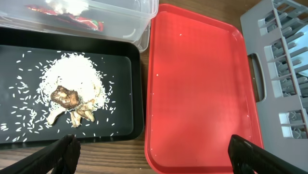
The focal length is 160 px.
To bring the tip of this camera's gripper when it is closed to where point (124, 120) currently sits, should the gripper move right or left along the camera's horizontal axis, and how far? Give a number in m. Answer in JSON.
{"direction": "left", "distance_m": 0.056}

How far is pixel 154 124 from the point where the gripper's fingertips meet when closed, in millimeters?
228

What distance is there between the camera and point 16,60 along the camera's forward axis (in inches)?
10.73

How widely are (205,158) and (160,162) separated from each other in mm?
101

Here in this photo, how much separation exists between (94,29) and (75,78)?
0.365 feet

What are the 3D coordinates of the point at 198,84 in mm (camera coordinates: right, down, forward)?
(109, -7, 384)

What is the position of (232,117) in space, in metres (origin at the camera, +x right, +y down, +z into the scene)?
(0.196, 0.074, 0.389)

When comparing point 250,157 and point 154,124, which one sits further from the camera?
point 154,124

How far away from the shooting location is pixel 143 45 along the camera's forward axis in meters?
0.361

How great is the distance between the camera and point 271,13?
1.429 feet

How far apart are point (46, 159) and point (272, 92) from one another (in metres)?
0.482

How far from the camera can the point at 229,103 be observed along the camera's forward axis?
399 millimetres

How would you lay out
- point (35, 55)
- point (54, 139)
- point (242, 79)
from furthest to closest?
point (242, 79), point (35, 55), point (54, 139)

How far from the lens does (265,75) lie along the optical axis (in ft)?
1.373

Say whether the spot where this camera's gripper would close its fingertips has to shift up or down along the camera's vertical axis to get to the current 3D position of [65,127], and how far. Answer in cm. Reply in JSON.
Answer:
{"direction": "down", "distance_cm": 3.4}

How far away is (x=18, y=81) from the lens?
0.864 ft

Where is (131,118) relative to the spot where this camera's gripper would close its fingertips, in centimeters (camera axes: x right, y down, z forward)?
(-4.4, 2.6, 21.3)

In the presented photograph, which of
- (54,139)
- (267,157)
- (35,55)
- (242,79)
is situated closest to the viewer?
(267,157)

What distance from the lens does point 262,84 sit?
428mm

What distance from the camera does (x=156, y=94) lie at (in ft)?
1.116

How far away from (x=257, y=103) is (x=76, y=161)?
47.0 cm

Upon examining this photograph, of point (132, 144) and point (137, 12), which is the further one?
point (132, 144)

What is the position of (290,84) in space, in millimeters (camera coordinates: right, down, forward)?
(324, -7, 366)

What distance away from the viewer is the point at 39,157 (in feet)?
0.213

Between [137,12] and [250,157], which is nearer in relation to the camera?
[250,157]

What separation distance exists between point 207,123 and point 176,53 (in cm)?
18.2

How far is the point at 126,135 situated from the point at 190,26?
1.084 feet
